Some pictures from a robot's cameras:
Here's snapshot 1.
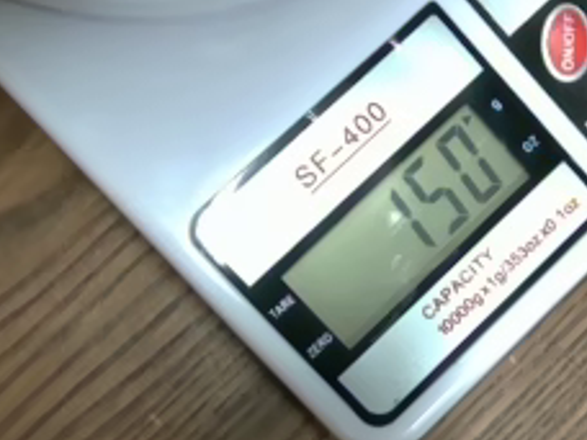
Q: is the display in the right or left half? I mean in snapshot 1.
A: right
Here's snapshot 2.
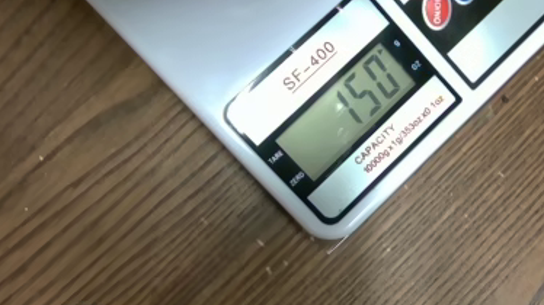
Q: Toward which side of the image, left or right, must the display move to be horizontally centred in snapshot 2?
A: left
